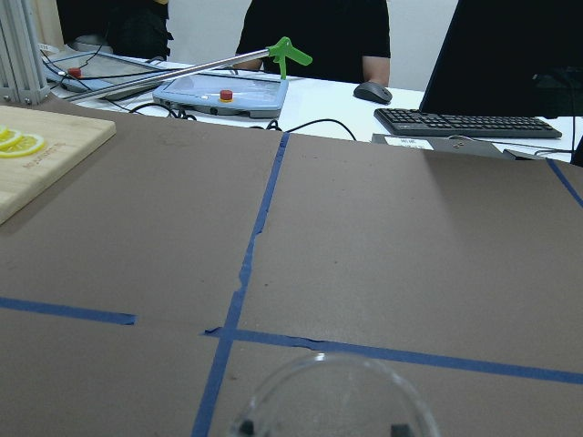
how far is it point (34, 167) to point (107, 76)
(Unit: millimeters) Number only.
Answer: 660
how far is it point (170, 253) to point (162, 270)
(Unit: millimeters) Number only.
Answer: 25
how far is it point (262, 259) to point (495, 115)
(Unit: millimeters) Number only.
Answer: 526
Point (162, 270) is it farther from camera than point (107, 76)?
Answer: No
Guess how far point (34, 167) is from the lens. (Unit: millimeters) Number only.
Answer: 457
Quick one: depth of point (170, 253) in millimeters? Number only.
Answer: 388
